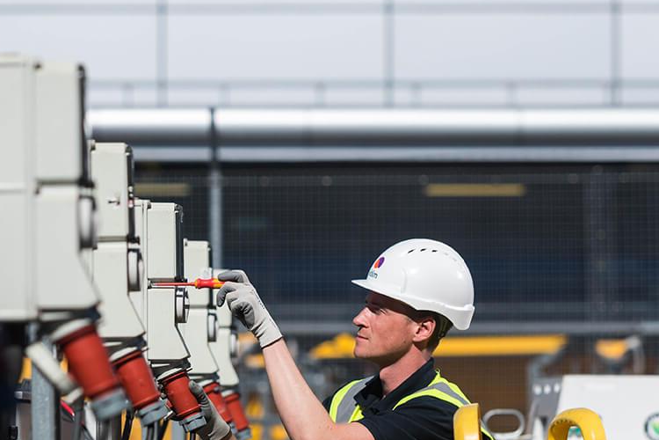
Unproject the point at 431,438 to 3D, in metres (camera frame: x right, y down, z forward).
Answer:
(0.29, 0.62, 7.72)

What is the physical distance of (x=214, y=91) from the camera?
32359 millimetres

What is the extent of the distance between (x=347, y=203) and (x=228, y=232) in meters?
1.18

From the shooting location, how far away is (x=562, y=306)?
2660 centimetres

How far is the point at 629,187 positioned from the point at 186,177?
4375mm

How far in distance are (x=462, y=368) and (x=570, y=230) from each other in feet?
5.69

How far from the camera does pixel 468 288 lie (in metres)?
8.65

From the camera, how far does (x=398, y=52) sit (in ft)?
108

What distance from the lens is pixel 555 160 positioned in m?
27.6

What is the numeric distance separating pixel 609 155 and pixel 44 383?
2147cm

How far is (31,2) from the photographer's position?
33.1 metres

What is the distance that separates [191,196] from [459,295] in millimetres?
17425

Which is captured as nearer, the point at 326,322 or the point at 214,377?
the point at 214,377

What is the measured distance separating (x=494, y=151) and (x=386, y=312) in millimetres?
19835

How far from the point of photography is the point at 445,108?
1205 inches

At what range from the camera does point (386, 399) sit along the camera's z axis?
830cm

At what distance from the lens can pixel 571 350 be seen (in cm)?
2710

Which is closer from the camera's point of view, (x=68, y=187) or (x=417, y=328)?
(x=68, y=187)

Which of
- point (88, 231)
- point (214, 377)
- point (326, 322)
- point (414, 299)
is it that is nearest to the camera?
point (88, 231)

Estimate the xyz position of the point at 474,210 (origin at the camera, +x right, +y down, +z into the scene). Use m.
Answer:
(1.46, -0.09, 27.24)

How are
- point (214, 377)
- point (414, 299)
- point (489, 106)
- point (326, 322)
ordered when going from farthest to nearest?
1. point (489, 106)
2. point (326, 322)
3. point (214, 377)
4. point (414, 299)

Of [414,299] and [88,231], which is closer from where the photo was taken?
[88,231]

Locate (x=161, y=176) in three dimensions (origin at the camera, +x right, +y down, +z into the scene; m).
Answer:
(-1.61, -0.42, 25.82)
